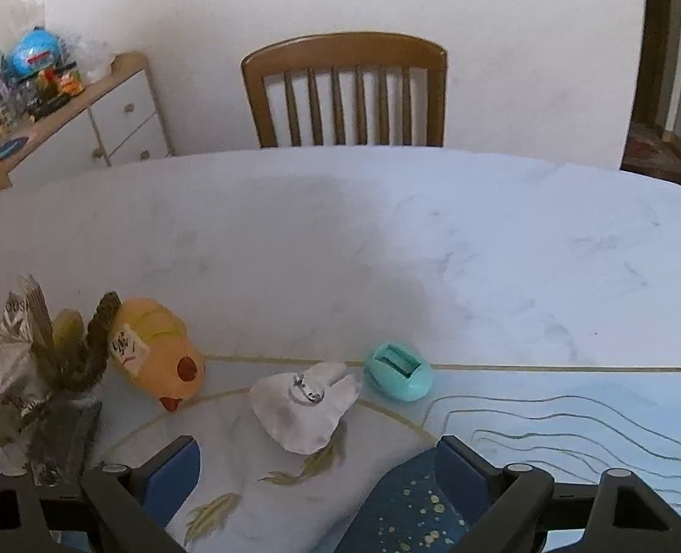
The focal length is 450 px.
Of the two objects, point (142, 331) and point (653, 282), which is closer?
point (142, 331)

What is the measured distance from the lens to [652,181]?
0.420 metres

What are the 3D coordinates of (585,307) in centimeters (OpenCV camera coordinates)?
(17.2, 1.7, 28.7)

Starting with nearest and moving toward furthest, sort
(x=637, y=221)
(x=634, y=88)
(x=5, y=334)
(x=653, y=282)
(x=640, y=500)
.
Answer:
(x=640, y=500) < (x=5, y=334) < (x=653, y=282) < (x=637, y=221) < (x=634, y=88)

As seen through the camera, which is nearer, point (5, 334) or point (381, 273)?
point (5, 334)

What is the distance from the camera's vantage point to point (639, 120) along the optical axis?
239.3 cm

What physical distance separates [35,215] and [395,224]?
0.443 meters

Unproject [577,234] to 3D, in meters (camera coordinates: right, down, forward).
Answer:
(0.200, -0.041, 0.351)

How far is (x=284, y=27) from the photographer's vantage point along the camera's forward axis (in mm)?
982

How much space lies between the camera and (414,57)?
0.872m

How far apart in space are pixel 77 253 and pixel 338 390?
31.8 cm

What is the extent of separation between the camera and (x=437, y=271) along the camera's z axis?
1.064ft

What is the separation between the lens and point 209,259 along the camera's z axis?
1.182ft

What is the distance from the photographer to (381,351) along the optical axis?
24.9cm

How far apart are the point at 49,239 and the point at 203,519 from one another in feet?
1.246

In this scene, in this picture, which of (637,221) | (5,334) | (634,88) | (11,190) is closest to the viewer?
(5,334)

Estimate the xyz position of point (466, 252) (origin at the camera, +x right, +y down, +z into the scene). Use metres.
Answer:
(0.096, -0.020, 0.339)

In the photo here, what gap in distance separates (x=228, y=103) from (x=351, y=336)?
1.019 meters

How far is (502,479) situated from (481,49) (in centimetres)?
110.5

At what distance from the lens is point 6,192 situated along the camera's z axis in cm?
56.9

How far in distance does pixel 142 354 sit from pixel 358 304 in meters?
0.144

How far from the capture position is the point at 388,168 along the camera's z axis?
446mm
